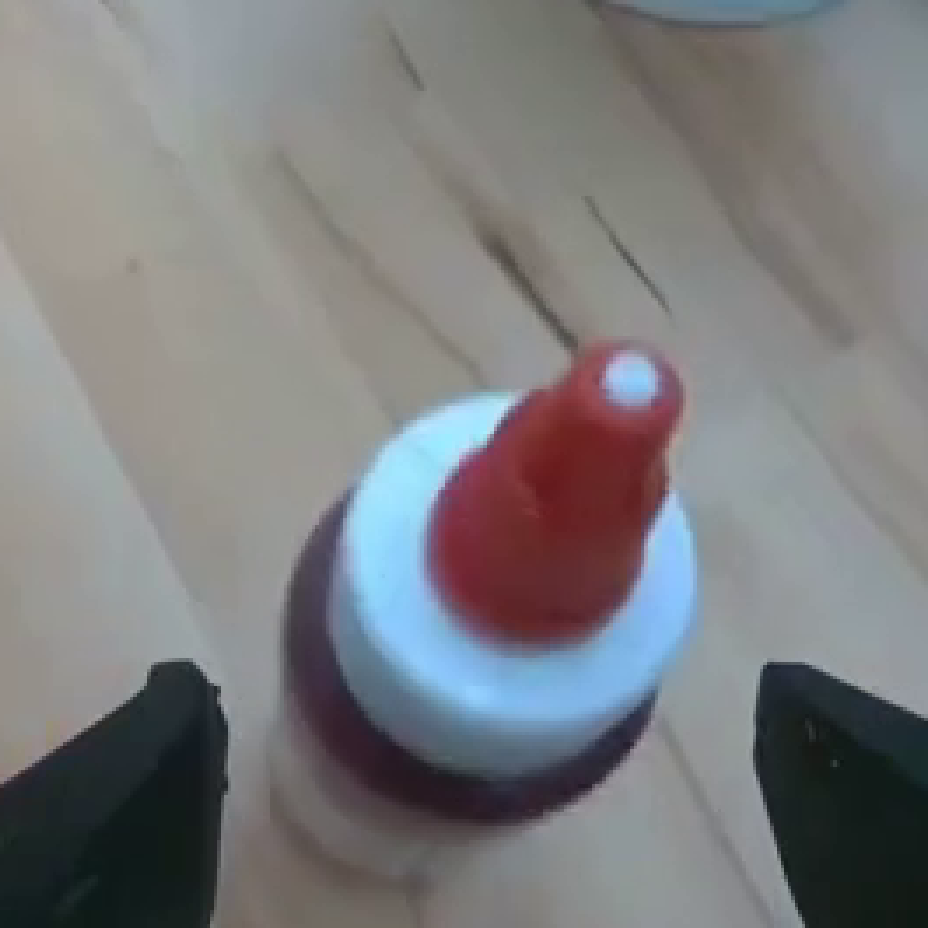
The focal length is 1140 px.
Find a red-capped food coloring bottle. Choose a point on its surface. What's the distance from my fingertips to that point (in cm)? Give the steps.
Where the fingertips would meet: pixel (495, 704), depth: about 10.9 cm
Red-capped food coloring bottle: pixel (495, 590), depth: about 7.8 cm
Forward = object depth - fingertip depth = 7.8 - 10.9 = -3.1 cm
Right of the fingertips: about -0.3 cm
Down from the fingertips: about -1.3 cm
Distance = sqrt(forward^2 + right^2 + down^2) = sqrt((-3.1)^2 + (-0.3)^2 + (-1.3)^2) = 3.4 cm
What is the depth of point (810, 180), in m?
0.226
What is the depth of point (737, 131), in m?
0.229
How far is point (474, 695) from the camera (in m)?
0.081
